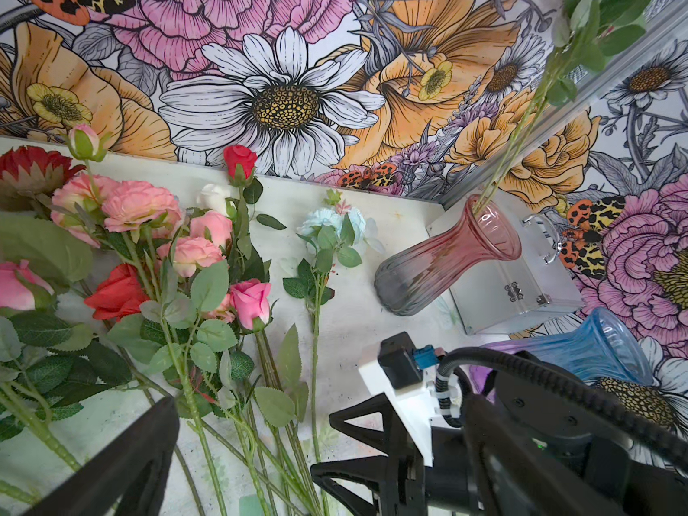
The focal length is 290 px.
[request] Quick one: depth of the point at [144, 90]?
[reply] 14.0 in from the camera.
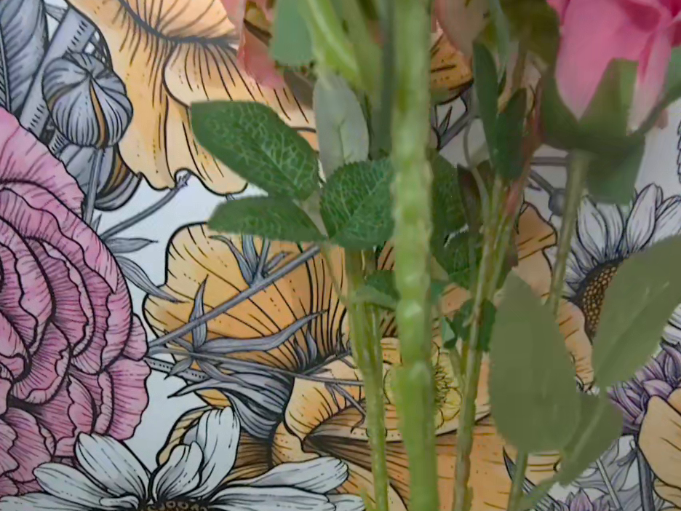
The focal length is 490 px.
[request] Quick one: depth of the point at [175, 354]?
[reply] 14.8 in from the camera.
